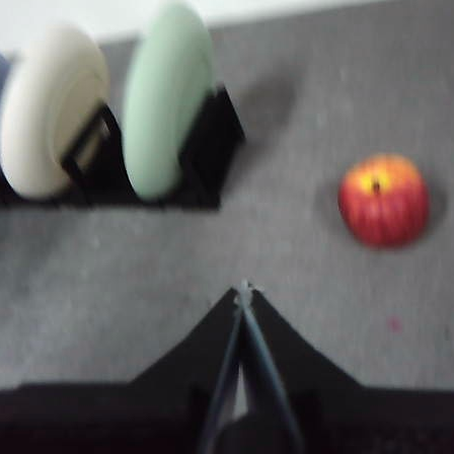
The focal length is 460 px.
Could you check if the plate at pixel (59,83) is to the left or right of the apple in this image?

left

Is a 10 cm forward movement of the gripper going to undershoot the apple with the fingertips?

yep

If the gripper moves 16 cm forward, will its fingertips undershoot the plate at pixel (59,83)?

yep

